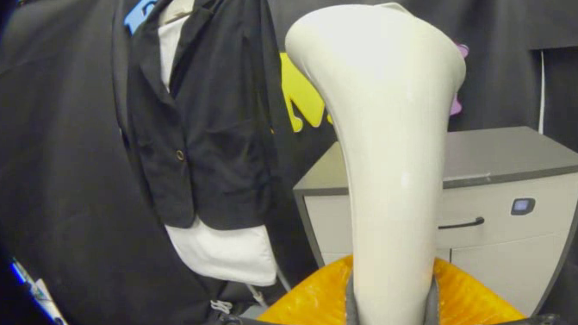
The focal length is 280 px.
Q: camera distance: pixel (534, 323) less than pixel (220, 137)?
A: yes
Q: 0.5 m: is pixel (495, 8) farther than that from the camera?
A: yes
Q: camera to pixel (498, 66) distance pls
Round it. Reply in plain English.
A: 0.67 m from the camera.
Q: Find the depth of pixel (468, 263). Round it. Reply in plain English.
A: Close to 0.44 m.
